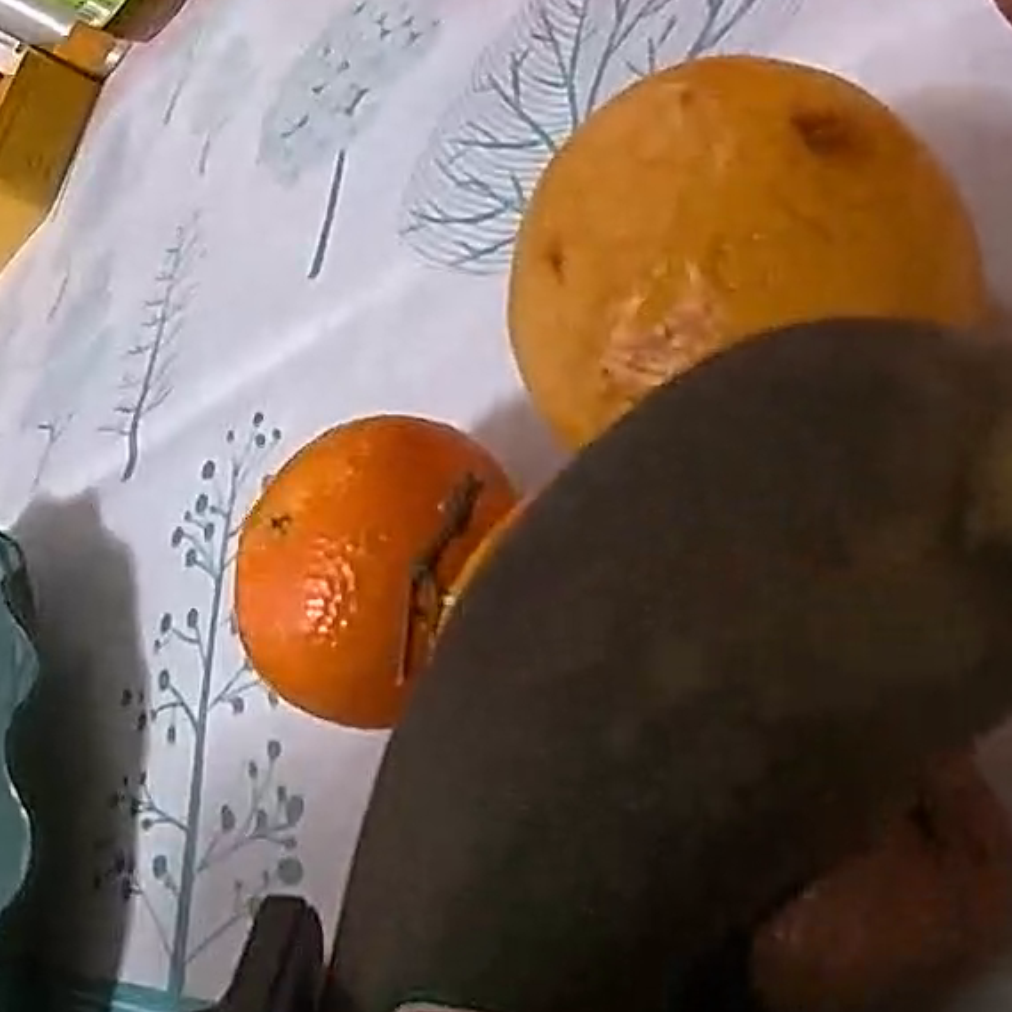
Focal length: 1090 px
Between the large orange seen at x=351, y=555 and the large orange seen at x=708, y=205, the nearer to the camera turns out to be the large orange seen at x=708, y=205.
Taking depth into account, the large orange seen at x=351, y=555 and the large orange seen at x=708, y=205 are 7 centimeters apart.
